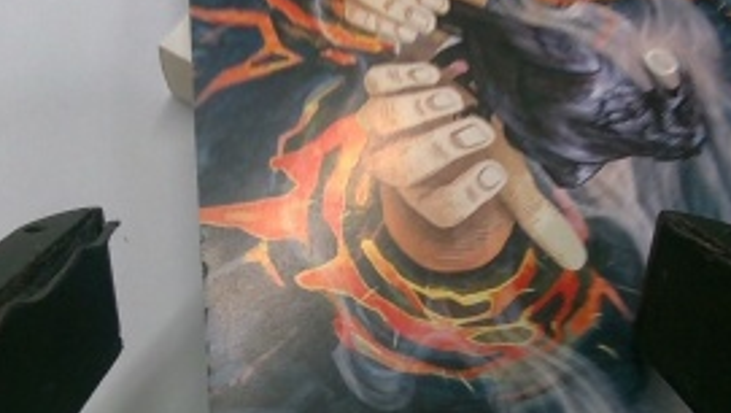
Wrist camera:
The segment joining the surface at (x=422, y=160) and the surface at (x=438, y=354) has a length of 38 mm.
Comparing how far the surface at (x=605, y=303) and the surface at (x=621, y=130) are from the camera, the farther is the surface at (x=621, y=130).
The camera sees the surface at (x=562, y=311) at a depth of 105 mm.
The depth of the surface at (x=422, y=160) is 116 mm.
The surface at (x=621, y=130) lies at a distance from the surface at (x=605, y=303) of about 43 mm.
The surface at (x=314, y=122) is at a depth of 117 mm.
